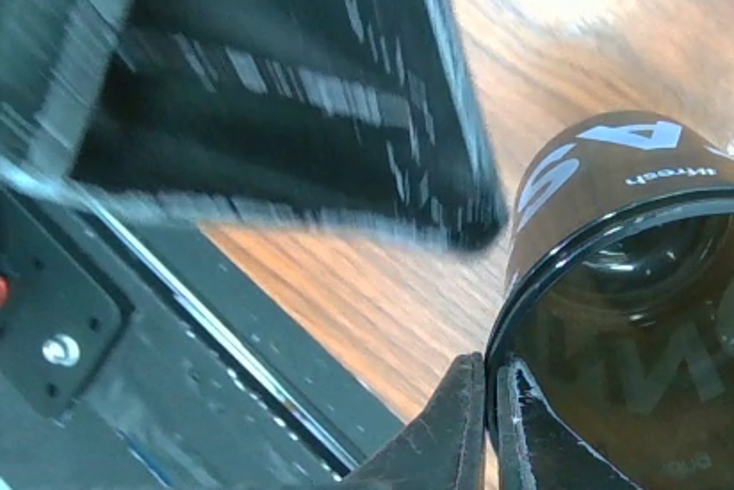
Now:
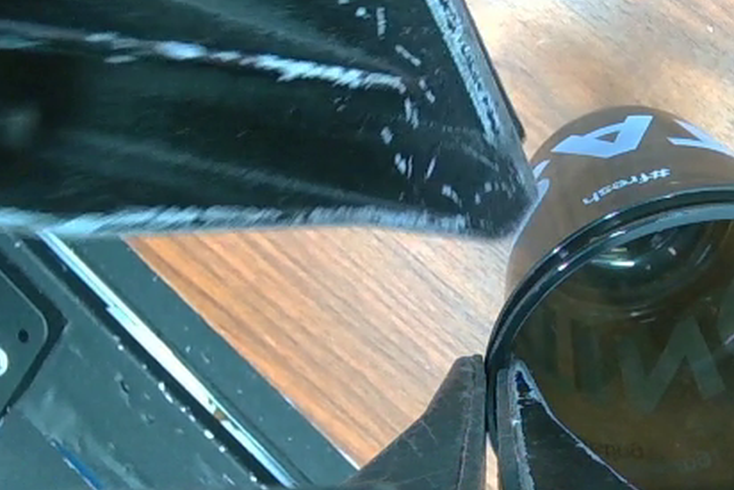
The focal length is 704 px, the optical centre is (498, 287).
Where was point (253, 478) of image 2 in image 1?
[325, 467]
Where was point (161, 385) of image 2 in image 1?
[231, 373]
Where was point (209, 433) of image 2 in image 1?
[281, 421]
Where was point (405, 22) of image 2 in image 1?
moved
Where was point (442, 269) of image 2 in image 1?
hidden
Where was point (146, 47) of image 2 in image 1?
moved
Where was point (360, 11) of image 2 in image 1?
moved
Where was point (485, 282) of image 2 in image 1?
hidden
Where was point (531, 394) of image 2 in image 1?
on the gripper
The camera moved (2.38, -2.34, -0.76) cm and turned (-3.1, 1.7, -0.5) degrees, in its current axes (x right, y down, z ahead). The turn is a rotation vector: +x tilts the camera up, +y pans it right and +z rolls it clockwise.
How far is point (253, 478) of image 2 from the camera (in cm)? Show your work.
Same point in image 1: (325, 467)
Lens distortion: small
Without the rotation = (325, 467) rotated by (3.1, -1.7, 0.5) degrees = (304, 427)
Disparity in x = 304 - 253 = 51 px
Pixels from centre = 304 - 498 = -194 px
Depth = (focal length * move right - pixels from centre * move ahead) / disparity = (704 * 2.38 - (-194) * (-0.76)) / 51 = (1675.52 - 147.44) / 51 = 1528.08 / 51 = 30.0 cm
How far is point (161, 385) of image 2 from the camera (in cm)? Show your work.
Same point in image 1: (231, 373)
Lens distortion: small
Without the rotation = (231, 373) rotated by (3.1, -1.7, 0.5) degrees = (208, 333)
Disparity in y = 333 - 385 = -52 px
Pixels from centre = 333 - 287 = 46 px
Depth = (focal length * move down - pixels from centre * move ahead) / disparity = (704 * (-2.34) - 46 * (-0.76)) / (-52) = (-1647.36 - (-34.96)) / (-52) = -1612.4 / (-52) = 31.0 cm
